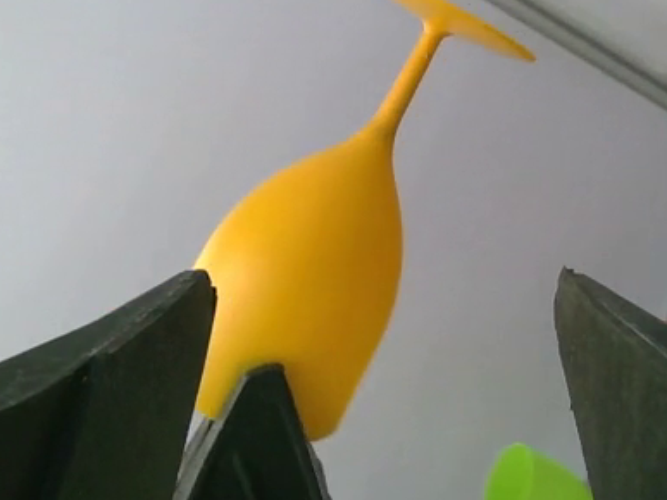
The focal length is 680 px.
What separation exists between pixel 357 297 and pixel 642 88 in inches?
27.46

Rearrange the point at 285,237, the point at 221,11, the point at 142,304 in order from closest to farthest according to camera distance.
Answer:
the point at 142,304
the point at 285,237
the point at 221,11

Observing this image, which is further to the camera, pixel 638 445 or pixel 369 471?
pixel 369 471

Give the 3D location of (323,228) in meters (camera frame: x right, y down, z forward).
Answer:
(-0.003, -0.008, 0.245)

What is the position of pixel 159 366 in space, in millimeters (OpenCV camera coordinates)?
(-29, 19, 118)

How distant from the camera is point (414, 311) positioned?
827 millimetres

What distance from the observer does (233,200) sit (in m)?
0.793

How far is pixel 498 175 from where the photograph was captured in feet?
2.665

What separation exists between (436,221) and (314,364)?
1.916 ft

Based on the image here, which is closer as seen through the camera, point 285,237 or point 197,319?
point 197,319

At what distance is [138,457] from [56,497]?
0.025m

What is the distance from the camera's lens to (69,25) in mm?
752

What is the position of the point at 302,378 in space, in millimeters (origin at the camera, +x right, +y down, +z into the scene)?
(-11, 46, 250)

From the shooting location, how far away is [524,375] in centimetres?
84.9

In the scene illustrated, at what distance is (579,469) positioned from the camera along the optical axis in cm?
86.1

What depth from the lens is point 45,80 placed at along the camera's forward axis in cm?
75.8

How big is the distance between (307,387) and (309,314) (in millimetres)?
28

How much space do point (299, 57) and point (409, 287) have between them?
0.988 feet

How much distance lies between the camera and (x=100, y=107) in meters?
0.767

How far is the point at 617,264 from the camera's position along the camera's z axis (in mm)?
840

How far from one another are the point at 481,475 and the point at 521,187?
368mm

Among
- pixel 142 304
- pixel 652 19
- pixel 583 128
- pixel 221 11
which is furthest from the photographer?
pixel 583 128

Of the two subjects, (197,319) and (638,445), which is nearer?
(638,445)
